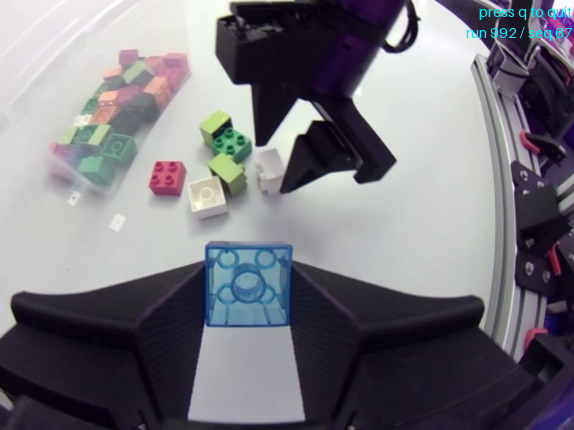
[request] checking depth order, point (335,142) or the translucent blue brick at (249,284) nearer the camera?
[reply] translucent blue brick at (249,284)
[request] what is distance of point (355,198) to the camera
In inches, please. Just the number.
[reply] 10.7
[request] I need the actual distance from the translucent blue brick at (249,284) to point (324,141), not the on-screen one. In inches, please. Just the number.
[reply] 4.3
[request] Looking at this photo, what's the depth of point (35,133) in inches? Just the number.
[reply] 5.1
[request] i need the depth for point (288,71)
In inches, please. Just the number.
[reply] 5.5
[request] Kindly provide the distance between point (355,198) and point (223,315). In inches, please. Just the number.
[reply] 8.2
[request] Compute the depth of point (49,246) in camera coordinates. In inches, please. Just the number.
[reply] 9.2
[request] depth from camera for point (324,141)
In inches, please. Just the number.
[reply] 6.7
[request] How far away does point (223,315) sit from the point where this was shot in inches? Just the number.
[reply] 3.6
